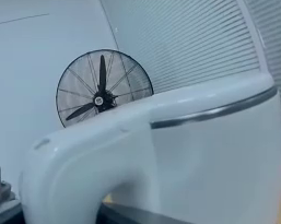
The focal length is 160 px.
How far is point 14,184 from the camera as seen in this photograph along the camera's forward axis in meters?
1.082

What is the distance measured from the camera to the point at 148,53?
126.3 cm

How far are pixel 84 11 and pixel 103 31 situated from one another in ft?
1.119

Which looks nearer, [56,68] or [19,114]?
[19,114]

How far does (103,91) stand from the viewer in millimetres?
1230

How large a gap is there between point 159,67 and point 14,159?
1.401 metres

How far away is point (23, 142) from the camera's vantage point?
115.5 centimetres

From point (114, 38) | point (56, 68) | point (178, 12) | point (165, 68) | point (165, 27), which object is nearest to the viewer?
point (178, 12)

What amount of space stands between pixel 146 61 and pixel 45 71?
894mm

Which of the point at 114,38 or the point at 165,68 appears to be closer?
the point at 165,68

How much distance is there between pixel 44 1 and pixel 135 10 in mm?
1017

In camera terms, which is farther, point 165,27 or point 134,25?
point 134,25

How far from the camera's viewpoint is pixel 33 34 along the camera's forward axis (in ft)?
4.136

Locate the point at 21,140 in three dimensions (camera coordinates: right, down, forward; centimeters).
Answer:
(-99.4, 25.7, 114.6)

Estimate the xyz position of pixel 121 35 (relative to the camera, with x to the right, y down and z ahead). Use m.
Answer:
(-0.128, -0.672, 1.414)

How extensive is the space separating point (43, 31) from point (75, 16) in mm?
379

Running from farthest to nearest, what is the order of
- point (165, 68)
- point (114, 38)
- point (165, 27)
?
point (114, 38)
point (165, 68)
point (165, 27)

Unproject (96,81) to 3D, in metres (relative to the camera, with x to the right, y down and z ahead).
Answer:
(-0.317, -0.234, 1.216)

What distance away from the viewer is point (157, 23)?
109.7 cm

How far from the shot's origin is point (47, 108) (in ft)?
4.230

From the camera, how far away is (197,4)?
85.8 cm

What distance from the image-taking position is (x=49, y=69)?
1.324 metres

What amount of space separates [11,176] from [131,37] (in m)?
1.598
